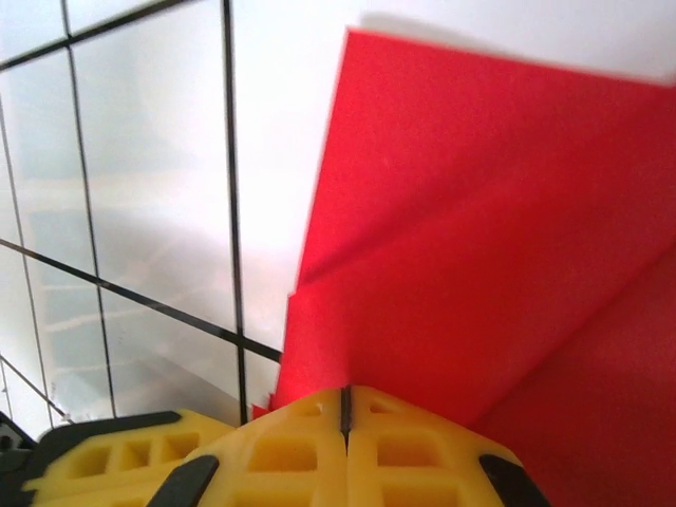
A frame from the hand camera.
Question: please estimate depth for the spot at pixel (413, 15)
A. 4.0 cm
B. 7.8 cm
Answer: B

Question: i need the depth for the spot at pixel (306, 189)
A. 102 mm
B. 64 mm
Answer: A

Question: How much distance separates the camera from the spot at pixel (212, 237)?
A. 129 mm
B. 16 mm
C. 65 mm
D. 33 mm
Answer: A

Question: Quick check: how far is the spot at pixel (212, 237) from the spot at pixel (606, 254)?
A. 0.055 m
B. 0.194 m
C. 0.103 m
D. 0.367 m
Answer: C

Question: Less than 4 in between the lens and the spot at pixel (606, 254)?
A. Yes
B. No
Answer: A

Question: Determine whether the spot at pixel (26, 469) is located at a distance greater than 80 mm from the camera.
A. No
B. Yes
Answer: B

